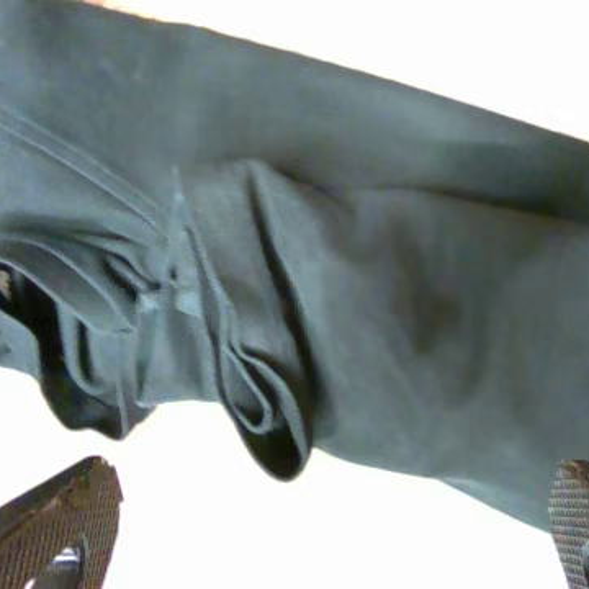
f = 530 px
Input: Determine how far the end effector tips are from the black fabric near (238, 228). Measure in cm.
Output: About 10.3 centimeters
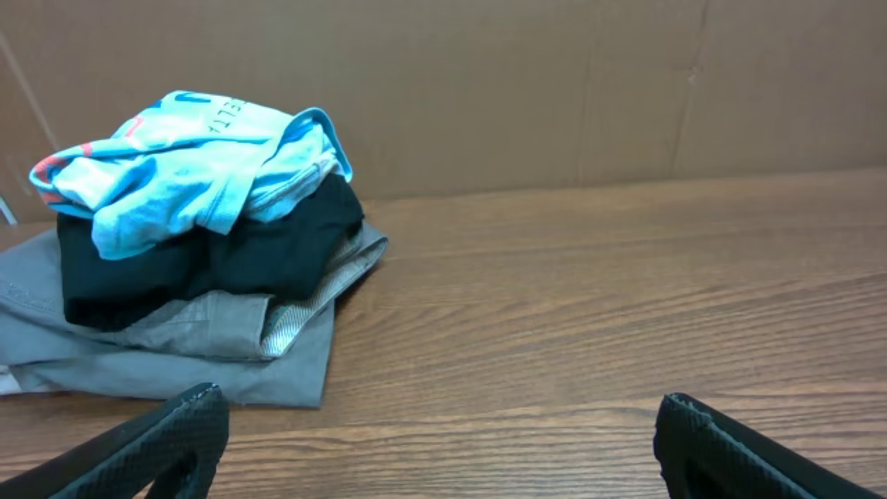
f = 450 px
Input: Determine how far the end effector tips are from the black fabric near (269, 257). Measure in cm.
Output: About 26.0 centimeters
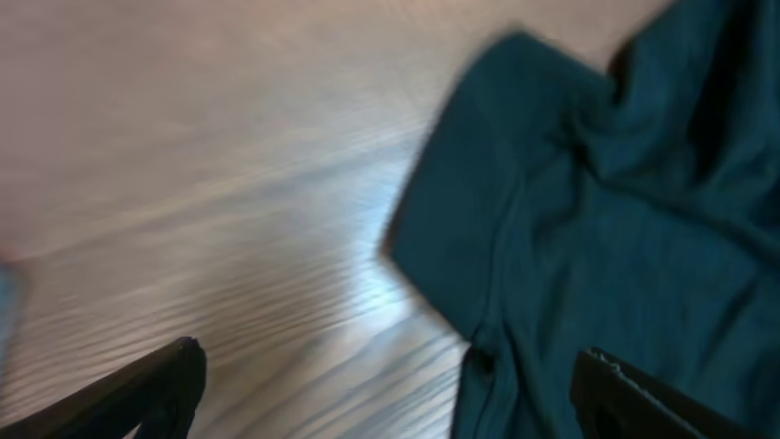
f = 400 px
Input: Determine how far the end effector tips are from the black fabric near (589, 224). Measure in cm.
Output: About 20.0 centimeters
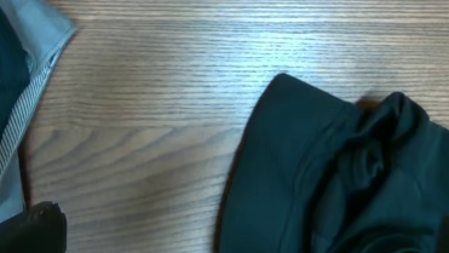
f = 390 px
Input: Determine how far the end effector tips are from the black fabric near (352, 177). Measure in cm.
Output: About 24.8 centimeters
